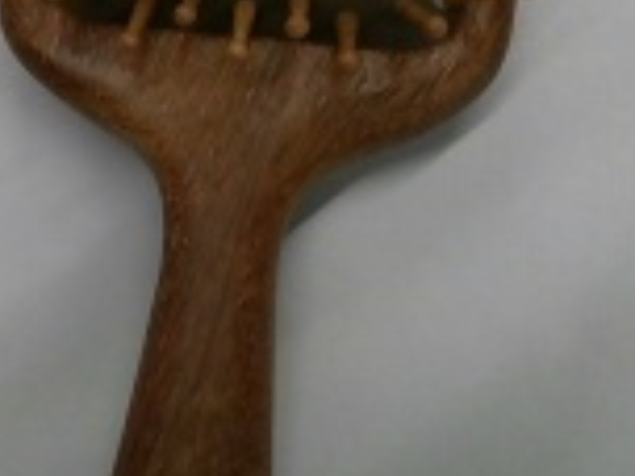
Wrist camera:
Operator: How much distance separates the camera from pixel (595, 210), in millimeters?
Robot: Approximately 155 millimeters.
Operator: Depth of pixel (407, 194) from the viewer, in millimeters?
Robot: Approximately 152 millimeters.
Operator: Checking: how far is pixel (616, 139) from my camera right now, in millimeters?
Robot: Approximately 157 millimeters.
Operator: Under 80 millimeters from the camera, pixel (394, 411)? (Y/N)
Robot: N.
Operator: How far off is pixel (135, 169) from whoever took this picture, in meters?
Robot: Approximately 0.15 meters.
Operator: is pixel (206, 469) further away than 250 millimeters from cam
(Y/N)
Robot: N.
